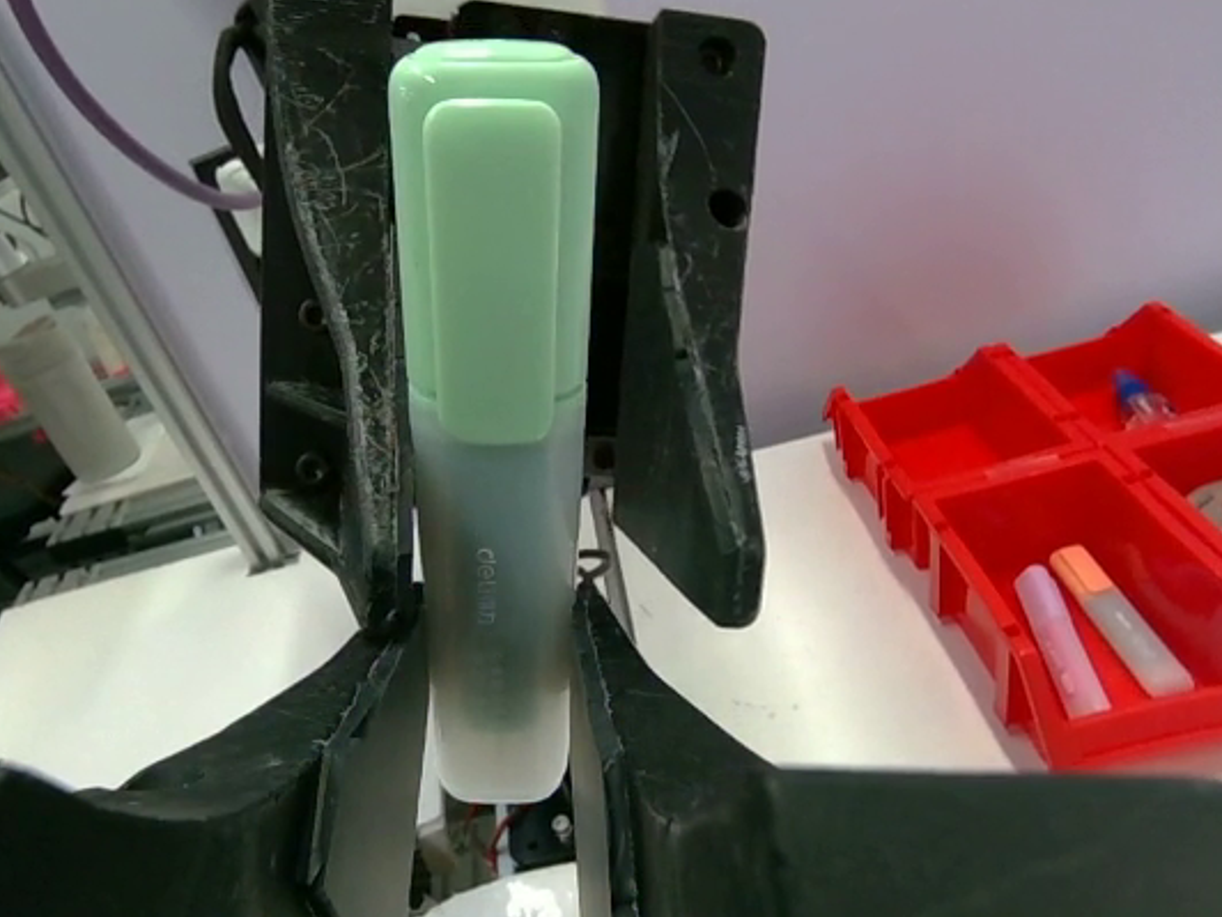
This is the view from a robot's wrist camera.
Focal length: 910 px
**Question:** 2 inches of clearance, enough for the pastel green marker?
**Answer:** yes

